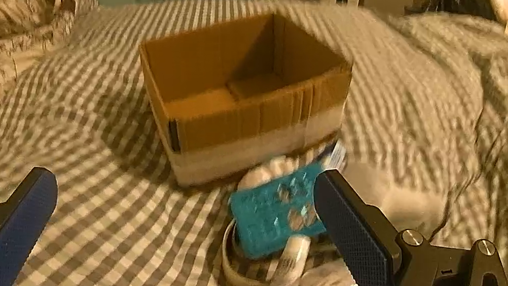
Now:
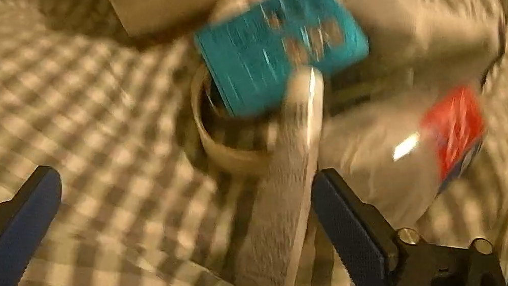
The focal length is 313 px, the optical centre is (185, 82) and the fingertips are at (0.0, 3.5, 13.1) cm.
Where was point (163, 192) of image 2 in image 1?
out of view
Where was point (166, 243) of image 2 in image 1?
out of view
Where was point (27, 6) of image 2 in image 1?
[91, 132]
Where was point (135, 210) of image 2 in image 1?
out of view
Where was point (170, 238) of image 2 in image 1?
out of view
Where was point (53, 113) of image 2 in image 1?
[127, 239]
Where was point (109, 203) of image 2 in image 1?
out of view
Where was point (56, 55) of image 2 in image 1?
[126, 193]
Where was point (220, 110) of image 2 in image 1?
[238, 250]
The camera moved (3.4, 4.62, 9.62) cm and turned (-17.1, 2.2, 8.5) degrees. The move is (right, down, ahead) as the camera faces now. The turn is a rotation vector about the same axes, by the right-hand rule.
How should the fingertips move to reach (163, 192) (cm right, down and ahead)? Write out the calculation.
In image 1: out of view, so can't triangulate
Estimated depth: about 16.1 cm
Right of the camera: about -1.1 cm
Down from the camera: about 5.9 cm
From the fingertips = (right, down, depth) - fingertips = (-1.1, 5.9, 16.1) - (0.0, 3.5, 13.1) = (-1.1, 2.4, 3.0) cm
Between the fingers? no
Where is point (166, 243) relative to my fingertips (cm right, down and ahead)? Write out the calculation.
In image 1: out of view, so can't triangulate
Estimated depth: about 14.2 cm
Right of the camera: about -1.0 cm
Down from the camera: about 8.0 cm
From the fingertips = (right, down, depth) - fingertips = (-1.0, 8.0, 14.2) - (0.0, 3.5, 13.1) = (-1.0, 4.5, 1.1) cm
Between the fingers? no
